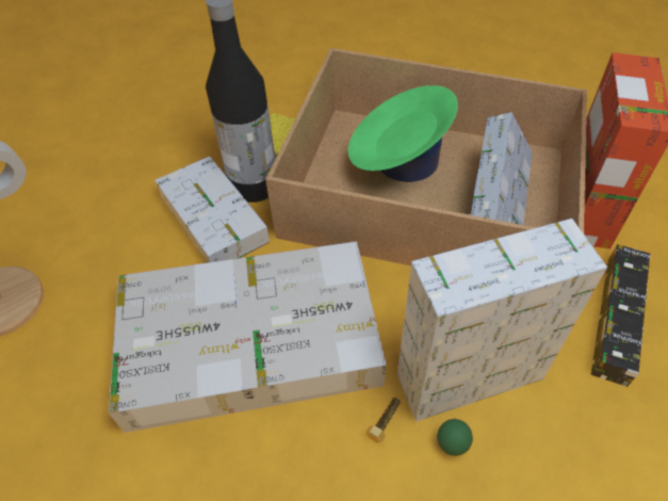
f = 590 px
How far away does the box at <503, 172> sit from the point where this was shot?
0.78m
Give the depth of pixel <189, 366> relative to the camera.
0.68m
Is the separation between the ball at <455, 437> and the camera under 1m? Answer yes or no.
Yes
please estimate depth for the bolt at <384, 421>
0.67m
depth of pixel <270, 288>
0.74m
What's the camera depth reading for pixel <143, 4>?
1.25m
